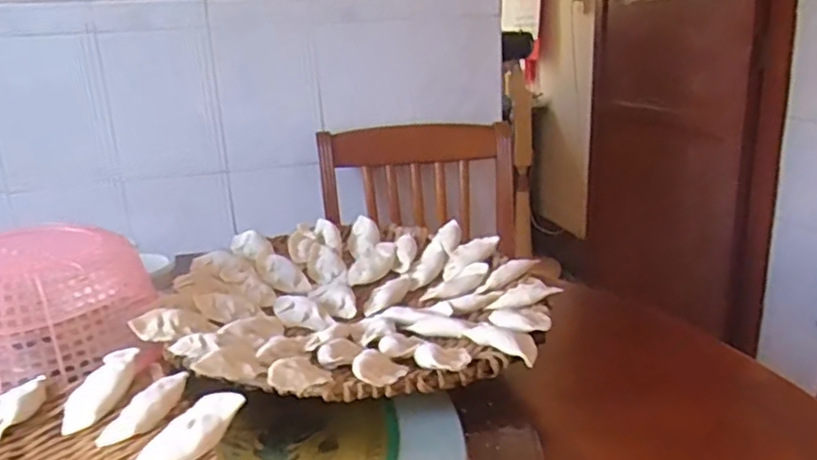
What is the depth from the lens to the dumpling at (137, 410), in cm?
47.6
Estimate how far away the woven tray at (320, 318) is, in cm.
67.3
